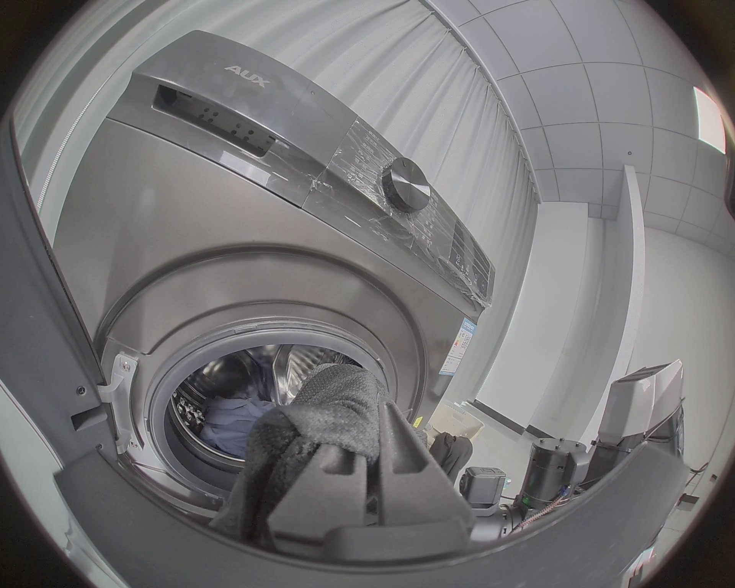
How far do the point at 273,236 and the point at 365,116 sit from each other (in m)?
0.89

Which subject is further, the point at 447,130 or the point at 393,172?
the point at 447,130

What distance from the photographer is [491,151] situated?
1.24 metres

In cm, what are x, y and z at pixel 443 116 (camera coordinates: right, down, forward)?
(45.3, -105.8, 90.0)

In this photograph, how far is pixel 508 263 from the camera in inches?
68.65

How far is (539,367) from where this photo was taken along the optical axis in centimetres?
164.2

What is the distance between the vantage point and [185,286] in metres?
0.12

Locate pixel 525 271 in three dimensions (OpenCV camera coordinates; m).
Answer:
(2.003, -0.273, 2.108)

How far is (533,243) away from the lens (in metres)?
2.11

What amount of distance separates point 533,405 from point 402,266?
2.48 metres

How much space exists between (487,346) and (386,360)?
2.08 metres

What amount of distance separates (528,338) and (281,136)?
2621 millimetres

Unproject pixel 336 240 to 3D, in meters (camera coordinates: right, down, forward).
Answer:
(-0.028, -0.048, 0.175)

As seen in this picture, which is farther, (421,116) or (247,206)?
(421,116)

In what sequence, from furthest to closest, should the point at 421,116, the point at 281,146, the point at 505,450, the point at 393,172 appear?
1. the point at 505,450
2. the point at 421,116
3. the point at 393,172
4. the point at 281,146

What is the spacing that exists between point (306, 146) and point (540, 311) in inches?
104.74

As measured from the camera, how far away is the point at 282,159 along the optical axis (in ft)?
0.43

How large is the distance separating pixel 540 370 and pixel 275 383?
8.074ft

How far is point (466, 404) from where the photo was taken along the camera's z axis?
78.25 inches

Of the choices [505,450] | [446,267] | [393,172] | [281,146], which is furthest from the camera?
[505,450]

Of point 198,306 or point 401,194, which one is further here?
point 401,194

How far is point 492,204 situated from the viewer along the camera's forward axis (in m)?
1.35

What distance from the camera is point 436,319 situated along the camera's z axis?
0.920ft
